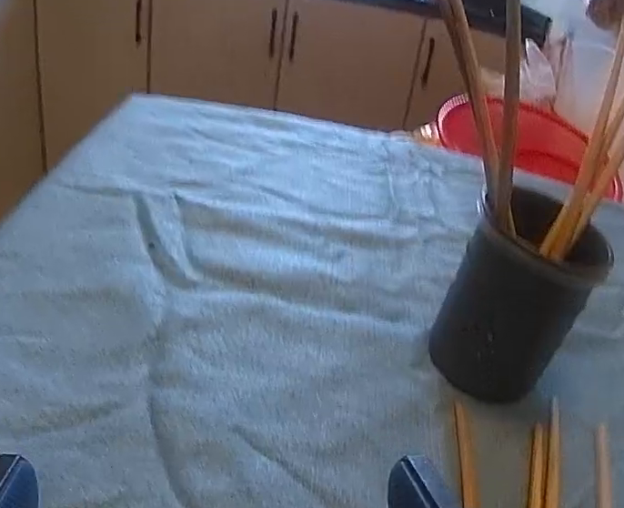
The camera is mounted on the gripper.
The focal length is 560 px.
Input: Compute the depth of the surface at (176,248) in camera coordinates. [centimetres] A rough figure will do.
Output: Roughly 37 centimetres.
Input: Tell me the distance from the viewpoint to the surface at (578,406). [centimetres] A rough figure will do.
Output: Roughly 32 centimetres.
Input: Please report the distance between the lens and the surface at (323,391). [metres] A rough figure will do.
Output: Roughly 0.29 metres.
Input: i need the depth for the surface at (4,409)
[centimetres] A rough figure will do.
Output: Roughly 23 centimetres.
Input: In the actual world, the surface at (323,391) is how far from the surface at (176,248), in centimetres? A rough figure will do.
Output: Roughly 15 centimetres.
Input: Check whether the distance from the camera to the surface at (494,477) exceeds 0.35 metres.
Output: No.
